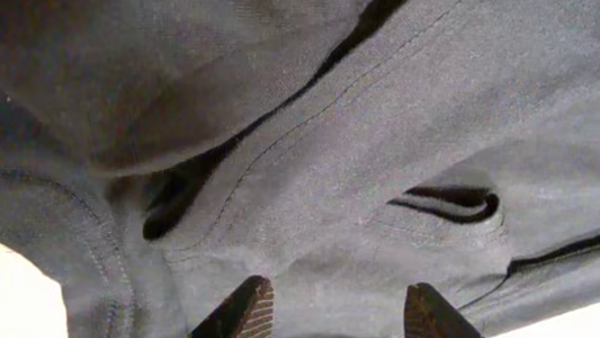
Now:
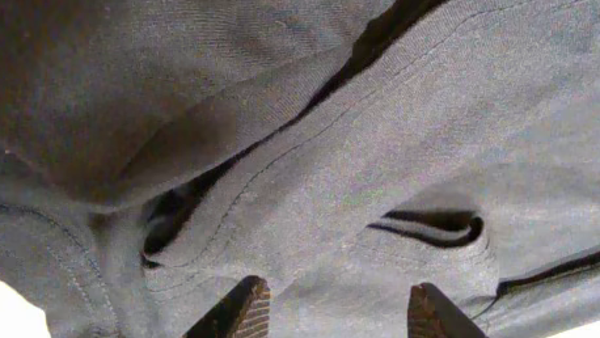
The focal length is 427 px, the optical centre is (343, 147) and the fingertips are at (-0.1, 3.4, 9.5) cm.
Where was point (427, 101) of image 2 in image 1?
[434, 82]
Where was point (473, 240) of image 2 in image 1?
[489, 216]
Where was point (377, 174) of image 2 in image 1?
[382, 159]
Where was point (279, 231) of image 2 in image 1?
[280, 213]
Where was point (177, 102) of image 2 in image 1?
[188, 60]
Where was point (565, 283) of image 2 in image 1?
[574, 262]
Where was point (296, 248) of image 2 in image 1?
[296, 230]
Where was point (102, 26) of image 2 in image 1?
out of view
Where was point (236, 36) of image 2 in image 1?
out of view
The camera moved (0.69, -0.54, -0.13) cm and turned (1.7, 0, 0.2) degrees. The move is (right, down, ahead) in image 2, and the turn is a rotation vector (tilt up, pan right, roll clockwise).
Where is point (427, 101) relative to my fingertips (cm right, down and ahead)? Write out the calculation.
Match in image 1: (434, 82)
Lens distortion: small
Without the rotation = (434, 82) rotated by (-1.7, 0, -0.2) degrees = (433, 95)
Shift in x = 433 - 427 = 6 px, too small to triangulate
Depth by eye ~ 15.5 cm
Right of the camera = (x - centre x) * depth / focal length = (427 - 343) * 15.5 / 427 = 3.0 cm
Down from the camera = (y - centre y) * depth / focal length = (101 - 147) * 15.5 / 427 = -1.7 cm
From the fingertips = (right, down, depth) - fingertips = (3.0, -1.7, 15.5) - (-0.1, 3.4, 9.5) = (3.1, -5.1, 6.0) cm
Would the fingertips close on that exact spot? no
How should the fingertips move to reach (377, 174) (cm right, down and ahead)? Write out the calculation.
Match in image 1: (382, 159)
Lens distortion: small
Without the rotation = (382, 159) rotated by (-1.7, 0, -0.2) degrees = (382, 172)
Shift in x = 382 - 377 = 5 px, too small to triangulate
Depth by eye ~ 16.9 cm
Right of the camera = (x - centre x) * depth / focal length = (377 - 343) * 16.9 / 427 = 1.3 cm
Down from the camera = (y - centre y) * depth / focal length = (174 - 147) * 16.9 / 427 = 1.1 cm
From the fingertips = (right, down, depth) - fingertips = (1.3, 1.1, 16.9) - (-0.1, 3.4, 9.5) = (1.4, -2.3, 7.4) cm
Would the fingertips close on that exact spot? no
